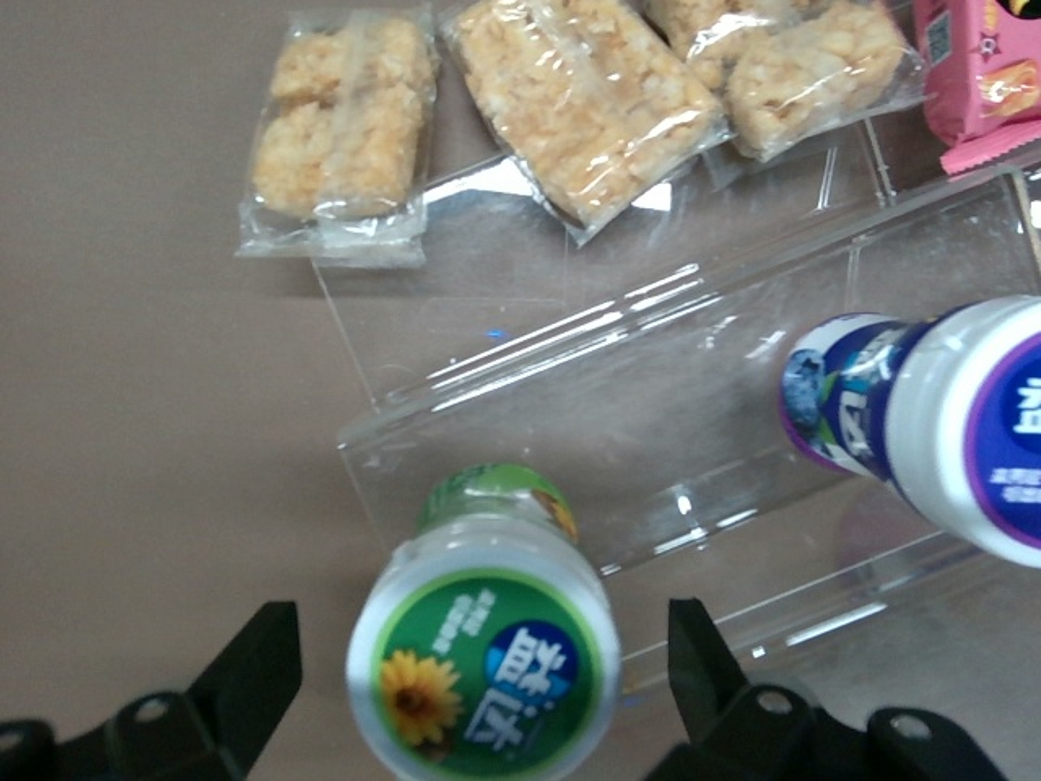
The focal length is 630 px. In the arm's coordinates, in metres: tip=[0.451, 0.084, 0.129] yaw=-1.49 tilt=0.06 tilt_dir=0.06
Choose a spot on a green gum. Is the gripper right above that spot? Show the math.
Green gum: at (483, 671)
Where the gripper would land: (488, 606)
Error right in the picture ≈ 0.002 m
Error up in the picture ≈ 0.003 m
Picture right, in the arm's axes = (cos(yaw), sin(yaw)) = (cos(-1.49), sin(-1.49)) = (0.081, -0.997)
Picture up, in the arm's axes = (-sin(yaw), cos(yaw)) = (0.997, 0.081)
Move = error right × picture right + error up × picture up = 0.002 × (0.081, -0.997) + 0.003 × (0.997, 0.081) = (0.003, -0.002) m
Goal = tip + move = (0.451, 0.084) + (0.003, -0.002) = (0.454, 0.082) m
Length of the move = √(0.003² + (-0.002)²) = 0.004 m
Lined up (within 0.02 m)? 0.004 < 0.02, so yes
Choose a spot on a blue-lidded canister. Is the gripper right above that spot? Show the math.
Blue-lidded canister: at (976, 430)
Where the gripper would land: (488, 606)
Error right in the picture ≈ 0.097 m
Error up in the picture ≈ 0.046 m
Picture right, in the arm's axes = (cos(yaw), sin(yaw)) = (cos(-1.49), sin(-1.49)) = (0.081, -0.997)
Picture up, in the arm's axes = (-sin(yaw), cos(yaw)) = (0.997, 0.081)
Move = error right × picture right + error up × picture up = 0.097 × (0.081, -0.997) + 0.046 × (0.997, 0.081) = (0.054, -0.093) m
Goal = tip + move = (0.451, 0.084) + (0.054, -0.093) = (0.505, -0.009) m
Length of the move = √(0.054² + (-0.093)²) = 0.108 m
Lined up (within 0.02 m)? 0.108 ≥ 0.02, so no
